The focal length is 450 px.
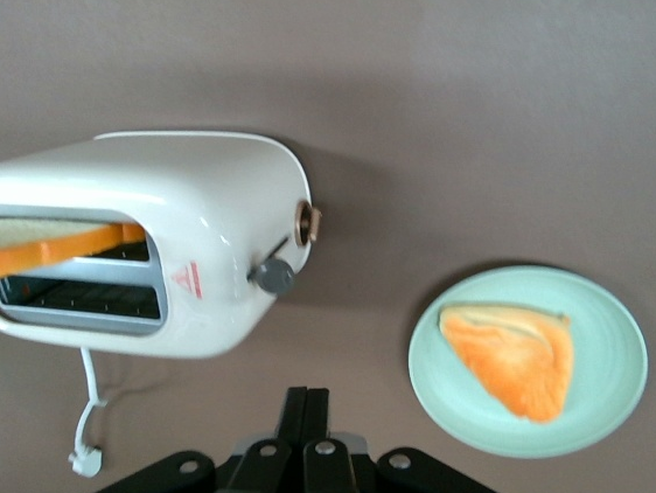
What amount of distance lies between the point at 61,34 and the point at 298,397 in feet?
1.399

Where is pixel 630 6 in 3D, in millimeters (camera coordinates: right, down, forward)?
(210, -166, 303)

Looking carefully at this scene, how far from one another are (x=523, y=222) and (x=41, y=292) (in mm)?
381

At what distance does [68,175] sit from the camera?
276 mm

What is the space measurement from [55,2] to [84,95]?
0.078m

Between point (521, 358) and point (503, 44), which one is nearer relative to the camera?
point (503, 44)

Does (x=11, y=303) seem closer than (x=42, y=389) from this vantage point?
Yes

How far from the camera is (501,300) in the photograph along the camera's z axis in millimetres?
394

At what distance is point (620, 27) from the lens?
308 mm

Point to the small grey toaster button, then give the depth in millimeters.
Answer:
(274, 275), 273 millimeters

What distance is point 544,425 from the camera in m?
0.422

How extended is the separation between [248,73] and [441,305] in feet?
0.862

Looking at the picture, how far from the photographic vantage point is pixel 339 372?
469mm

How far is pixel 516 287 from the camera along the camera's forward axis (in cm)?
38.6

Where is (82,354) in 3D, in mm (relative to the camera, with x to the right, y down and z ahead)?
(-295, 130, 545)

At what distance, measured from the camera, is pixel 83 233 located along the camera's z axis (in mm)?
260

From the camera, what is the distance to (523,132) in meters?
0.347

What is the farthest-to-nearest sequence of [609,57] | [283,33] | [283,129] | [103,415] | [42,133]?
[103,415] > [42,133] > [283,129] > [283,33] > [609,57]
